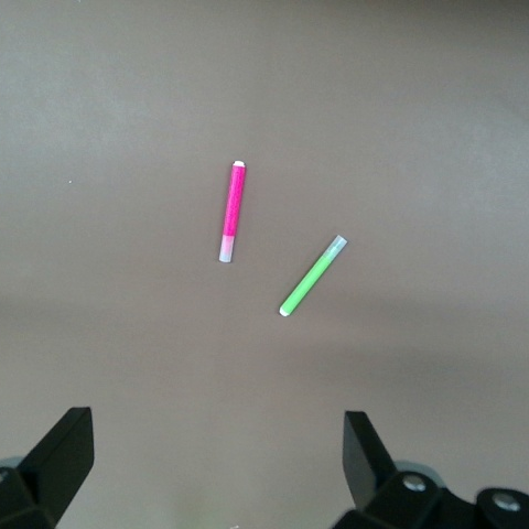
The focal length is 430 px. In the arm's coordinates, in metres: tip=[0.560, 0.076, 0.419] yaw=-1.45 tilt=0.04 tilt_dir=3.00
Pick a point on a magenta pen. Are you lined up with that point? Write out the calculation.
Magenta pen: pixel (231, 213)
Spot straight below the gripper: (243, 262)
Gap right in the picture ≈ -0.014 m
Gap up in the picture ≈ 0.066 m
Picture right, in the arm's axes = (cos(yaw), sin(yaw)) = (cos(-1.45), sin(-1.45)) = (0.121, -0.993)
Picture up, in the arm's axes = (-sin(yaw), cos(yaw)) = (0.993, 0.121)
Move = gap right × picture right + gap up × picture up = -0.014 × (0.121, -0.993) + 0.066 × (0.993, 0.121) = (0.064, 0.022) m
Goal = tip + move = (0.560, 0.076) + (0.064, 0.022) = (0.624, 0.098) m
Distance to move = √(0.064² + 0.022²) = 0.068 m
Lined up (within 0.02 m)? 0.068 ≥ 0.02, so no
